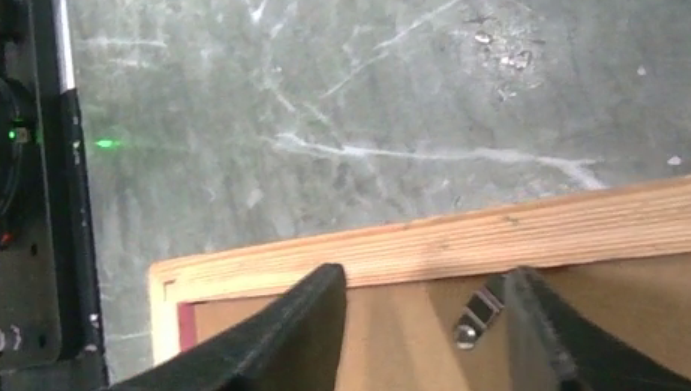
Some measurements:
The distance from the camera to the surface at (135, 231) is 28.1 centimeters.
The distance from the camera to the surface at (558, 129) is 15.9 centimeters.
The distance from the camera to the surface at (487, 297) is 15.8 centimeters.
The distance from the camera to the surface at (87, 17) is 31.0 centimeters.
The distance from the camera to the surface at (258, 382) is 8.5 centimeters.
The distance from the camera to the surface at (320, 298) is 12.1 centimeters.
